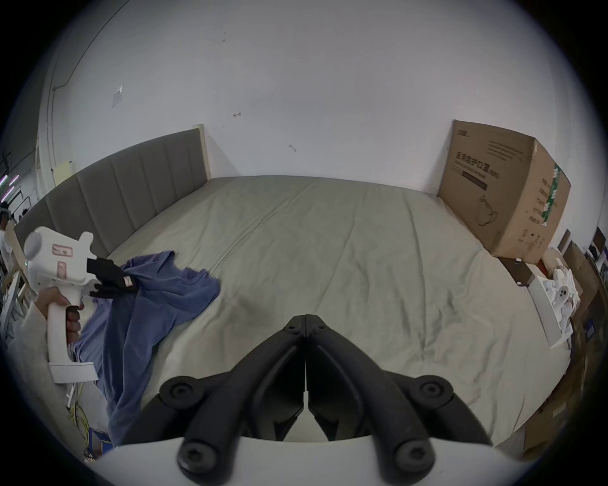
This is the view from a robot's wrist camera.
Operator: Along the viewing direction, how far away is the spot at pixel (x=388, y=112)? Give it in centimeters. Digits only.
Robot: 70.7
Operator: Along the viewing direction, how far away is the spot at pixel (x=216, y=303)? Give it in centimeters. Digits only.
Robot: 32.4
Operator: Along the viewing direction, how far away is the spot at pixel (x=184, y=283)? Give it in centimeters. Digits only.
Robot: 35.3
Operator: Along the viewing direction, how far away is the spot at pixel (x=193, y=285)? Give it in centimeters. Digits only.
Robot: 35.1
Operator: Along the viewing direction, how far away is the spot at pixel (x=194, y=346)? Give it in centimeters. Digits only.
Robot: 24.6
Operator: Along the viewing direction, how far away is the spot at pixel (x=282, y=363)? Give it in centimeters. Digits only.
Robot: 6.6
